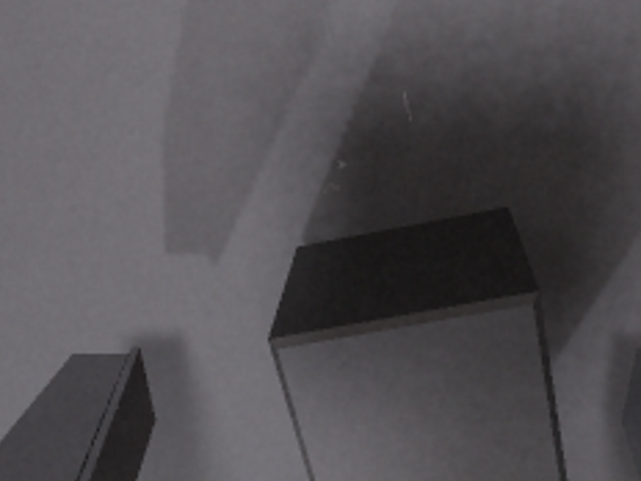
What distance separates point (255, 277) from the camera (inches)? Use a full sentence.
Relative to the camera, point (255, 277) sits at a depth of 4.9 inches.
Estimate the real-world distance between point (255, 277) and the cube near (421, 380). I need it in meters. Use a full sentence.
The 3D distance between point (255, 277) and the cube near (421, 380) comes to 0.039 meters.
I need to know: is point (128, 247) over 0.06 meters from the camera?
yes
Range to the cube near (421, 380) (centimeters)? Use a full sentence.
The distance between the lens and the cube near (421, 380) is 9.4 centimeters.
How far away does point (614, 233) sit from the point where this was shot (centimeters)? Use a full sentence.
From the viewpoint of this photo, point (614, 233) is 11.7 centimeters away.
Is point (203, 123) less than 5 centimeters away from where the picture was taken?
no
